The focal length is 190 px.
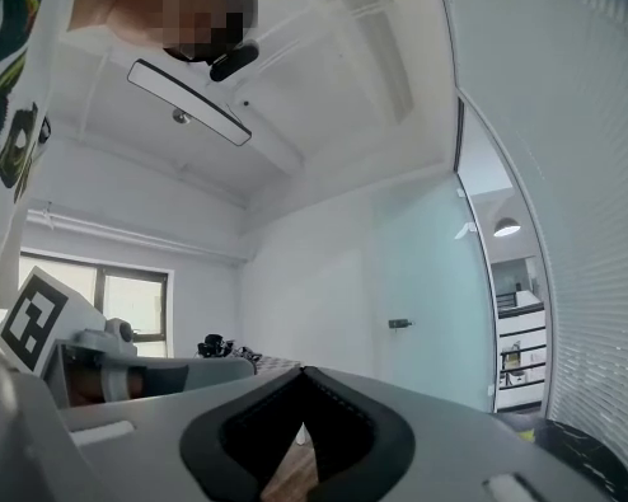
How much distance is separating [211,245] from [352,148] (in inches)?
87.38

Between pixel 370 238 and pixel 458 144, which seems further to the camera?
pixel 370 238

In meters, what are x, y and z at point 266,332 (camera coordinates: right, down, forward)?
(-0.641, 1.086, 2.381)

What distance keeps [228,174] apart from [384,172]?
2219 mm

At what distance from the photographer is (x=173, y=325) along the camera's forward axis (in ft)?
6.446

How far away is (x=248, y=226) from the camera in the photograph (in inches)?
120.05

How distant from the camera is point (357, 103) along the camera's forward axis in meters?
2.055

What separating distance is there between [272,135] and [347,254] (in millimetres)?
1795

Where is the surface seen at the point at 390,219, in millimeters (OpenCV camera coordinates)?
(756, -322, 1835)

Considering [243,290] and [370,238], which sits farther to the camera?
[243,290]

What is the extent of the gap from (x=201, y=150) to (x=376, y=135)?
7.428 feet

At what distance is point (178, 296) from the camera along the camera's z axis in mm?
2132

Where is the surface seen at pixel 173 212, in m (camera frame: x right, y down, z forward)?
(-1.850, -0.549, 2.204)

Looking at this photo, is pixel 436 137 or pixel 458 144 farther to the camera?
pixel 436 137

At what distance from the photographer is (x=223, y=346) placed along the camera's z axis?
1.392m

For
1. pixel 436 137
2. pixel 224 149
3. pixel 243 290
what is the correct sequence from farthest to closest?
1. pixel 243 290
2. pixel 224 149
3. pixel 436 137

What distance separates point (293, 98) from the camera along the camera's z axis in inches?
76.08

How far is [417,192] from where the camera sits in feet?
5.750

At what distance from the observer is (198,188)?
2.599 metres

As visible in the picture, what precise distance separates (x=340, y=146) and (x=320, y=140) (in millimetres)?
292

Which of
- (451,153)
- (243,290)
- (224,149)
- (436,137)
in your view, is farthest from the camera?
(243,290)

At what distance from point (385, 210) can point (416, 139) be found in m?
0.983

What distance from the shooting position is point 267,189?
3047 mm
